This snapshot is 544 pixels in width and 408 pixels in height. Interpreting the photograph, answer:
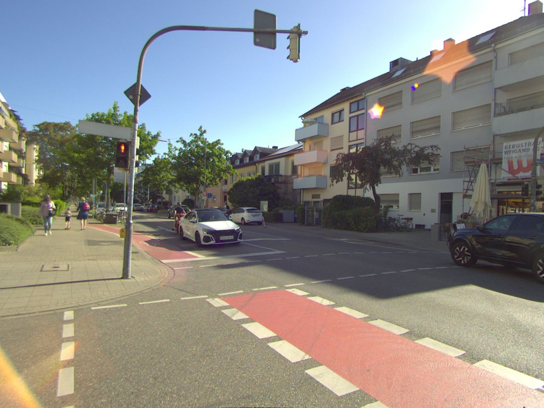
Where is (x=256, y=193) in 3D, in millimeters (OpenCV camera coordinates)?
(-1745, -1067, 37698)

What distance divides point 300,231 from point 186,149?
25.0 m

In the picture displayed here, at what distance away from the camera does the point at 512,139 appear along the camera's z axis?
63.5ft

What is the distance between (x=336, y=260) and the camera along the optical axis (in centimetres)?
957

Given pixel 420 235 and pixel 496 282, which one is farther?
pixel 420 235

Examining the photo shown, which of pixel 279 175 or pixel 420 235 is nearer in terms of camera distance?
pixel 420 235

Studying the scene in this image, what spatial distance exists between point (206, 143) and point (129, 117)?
35666 mm

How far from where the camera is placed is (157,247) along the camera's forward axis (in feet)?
41.0

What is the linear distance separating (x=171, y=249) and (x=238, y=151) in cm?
4749

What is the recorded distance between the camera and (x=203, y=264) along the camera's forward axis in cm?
899

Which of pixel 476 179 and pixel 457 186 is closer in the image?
pixel 476 179

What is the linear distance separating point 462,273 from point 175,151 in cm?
3699

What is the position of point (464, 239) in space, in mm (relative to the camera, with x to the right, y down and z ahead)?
(5662, 999, 10088)

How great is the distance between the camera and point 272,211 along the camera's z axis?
3250 centimetres

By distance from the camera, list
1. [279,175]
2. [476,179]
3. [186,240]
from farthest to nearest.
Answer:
[279,175], [476,179], [186,240]

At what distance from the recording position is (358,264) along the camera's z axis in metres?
8.97

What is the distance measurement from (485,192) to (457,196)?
599cm

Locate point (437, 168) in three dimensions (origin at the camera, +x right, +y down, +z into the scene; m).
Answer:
(12.40, -2.60, 25.80)

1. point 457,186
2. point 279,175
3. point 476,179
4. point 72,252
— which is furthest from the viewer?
point 279,175

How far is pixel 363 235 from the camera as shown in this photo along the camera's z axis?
19.0 meters

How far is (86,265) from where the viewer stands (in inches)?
315

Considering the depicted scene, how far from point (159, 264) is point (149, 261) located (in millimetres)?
549

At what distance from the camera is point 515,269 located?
9148 mm
